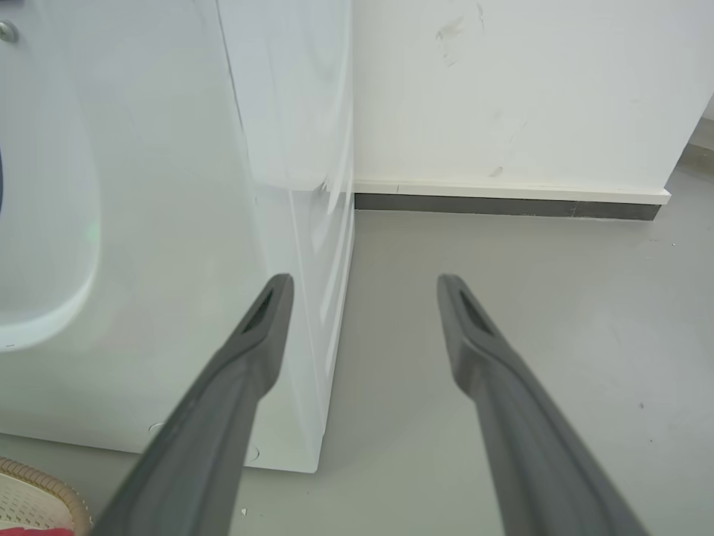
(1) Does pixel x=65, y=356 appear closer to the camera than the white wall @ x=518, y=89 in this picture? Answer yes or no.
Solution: Yes
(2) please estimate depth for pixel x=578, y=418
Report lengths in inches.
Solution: Depth: 19.2 in.
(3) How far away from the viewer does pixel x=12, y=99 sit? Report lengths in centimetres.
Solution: I'd estimate 17.2 cm.
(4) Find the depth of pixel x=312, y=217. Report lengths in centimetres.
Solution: It's roughly 32.2 cm from the lens.
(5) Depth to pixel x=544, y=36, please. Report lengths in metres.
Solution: About 0.622 m.
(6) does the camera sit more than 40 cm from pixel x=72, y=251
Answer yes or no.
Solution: No
